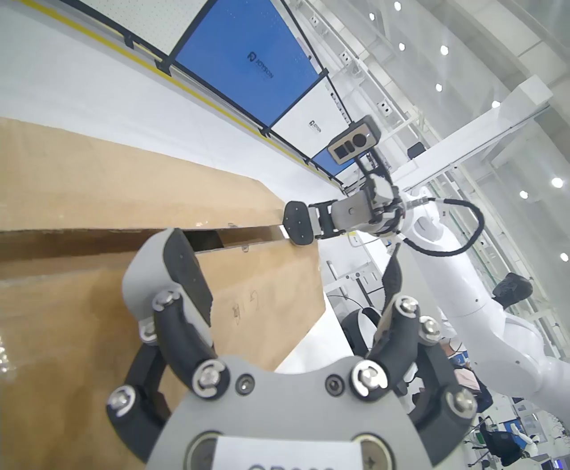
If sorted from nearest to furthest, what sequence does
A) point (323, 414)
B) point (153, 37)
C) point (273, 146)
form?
1. point (323, 414)
2. point (153, 37)
3. point (273, 146)

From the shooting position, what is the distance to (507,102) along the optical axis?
401.3 centimetres

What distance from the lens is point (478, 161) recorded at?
578.7 cm

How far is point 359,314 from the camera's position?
1929 millimetres

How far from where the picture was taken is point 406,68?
20.031 feet

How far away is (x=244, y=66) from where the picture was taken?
2.112m

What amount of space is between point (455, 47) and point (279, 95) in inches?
217.36

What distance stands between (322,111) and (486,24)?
4599mm

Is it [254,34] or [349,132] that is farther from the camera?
[254,34]

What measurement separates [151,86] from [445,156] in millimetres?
5778

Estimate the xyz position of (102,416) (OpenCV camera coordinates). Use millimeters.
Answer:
(-95, 91, 97)

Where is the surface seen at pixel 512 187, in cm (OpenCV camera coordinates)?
(609.8, -132.0, 539.2)

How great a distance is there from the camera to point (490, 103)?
478.4 centimetres

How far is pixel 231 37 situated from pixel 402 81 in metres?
6.620

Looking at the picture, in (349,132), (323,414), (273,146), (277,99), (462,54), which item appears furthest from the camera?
(462,54)

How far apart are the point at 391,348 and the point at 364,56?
342.23 inches

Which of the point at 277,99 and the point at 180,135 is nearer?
the point at 180,135

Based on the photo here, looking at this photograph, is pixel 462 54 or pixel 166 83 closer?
pixel 166 83

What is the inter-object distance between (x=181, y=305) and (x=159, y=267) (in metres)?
0.018

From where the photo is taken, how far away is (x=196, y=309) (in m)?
0.089

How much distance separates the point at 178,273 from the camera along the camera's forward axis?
0.088 meters

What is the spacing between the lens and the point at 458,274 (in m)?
0.329

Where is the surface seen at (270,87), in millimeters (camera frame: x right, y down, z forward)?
(-238, -1736, 2443)
